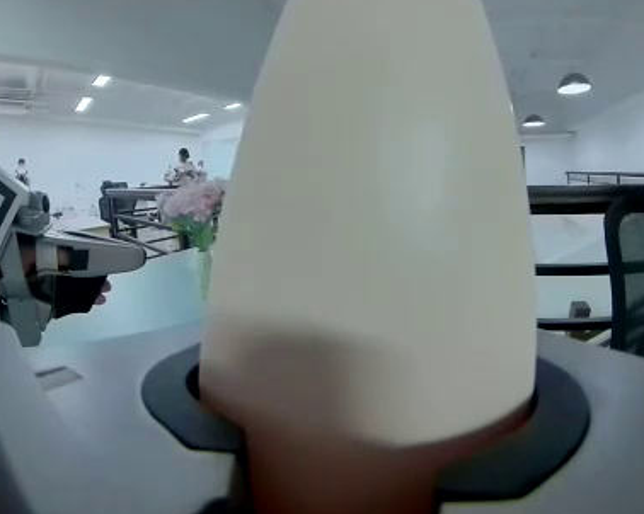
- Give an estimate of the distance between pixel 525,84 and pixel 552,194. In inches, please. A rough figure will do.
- 214 inches
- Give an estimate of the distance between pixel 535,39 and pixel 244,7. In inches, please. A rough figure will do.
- 164 inches
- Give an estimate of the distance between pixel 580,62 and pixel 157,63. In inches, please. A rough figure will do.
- 249 inches
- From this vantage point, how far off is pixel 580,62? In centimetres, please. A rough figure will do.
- 212 centimetres
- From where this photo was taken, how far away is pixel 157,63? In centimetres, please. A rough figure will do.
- 220 centimetres
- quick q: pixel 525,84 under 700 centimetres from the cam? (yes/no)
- yes
